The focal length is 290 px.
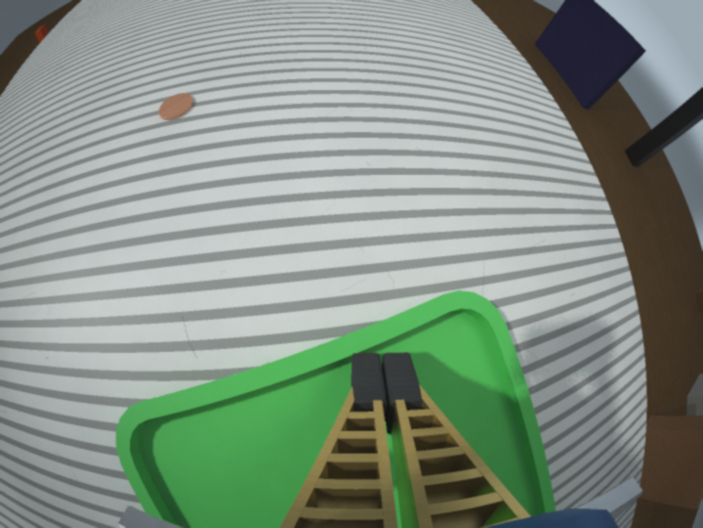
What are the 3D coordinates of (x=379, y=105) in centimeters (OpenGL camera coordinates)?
(1.6, 9.1, -14.8)

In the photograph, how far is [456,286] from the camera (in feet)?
0.404

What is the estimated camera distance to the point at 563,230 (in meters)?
0.146

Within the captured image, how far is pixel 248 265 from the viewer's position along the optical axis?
0.112 meters

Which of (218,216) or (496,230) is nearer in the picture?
(218,216)

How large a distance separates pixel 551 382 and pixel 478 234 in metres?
0.088

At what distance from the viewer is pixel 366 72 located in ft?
0.514

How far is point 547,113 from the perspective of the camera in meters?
0.184

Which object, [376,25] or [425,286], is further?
[376,25]

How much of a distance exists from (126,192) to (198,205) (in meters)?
0.046

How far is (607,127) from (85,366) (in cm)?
291.5

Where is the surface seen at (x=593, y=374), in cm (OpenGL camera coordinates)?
(14.6, -6.7, -12.2)

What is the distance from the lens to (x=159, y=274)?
4.09 inches

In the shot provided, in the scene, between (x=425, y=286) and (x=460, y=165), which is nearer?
(x=425, y=286)

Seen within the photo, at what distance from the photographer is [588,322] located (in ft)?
0.430

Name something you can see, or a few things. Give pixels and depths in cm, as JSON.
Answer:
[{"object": "coin", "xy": [176, 107], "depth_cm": 12.7}]

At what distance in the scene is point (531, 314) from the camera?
0.126 meters

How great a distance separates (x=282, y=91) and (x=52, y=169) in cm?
16.1
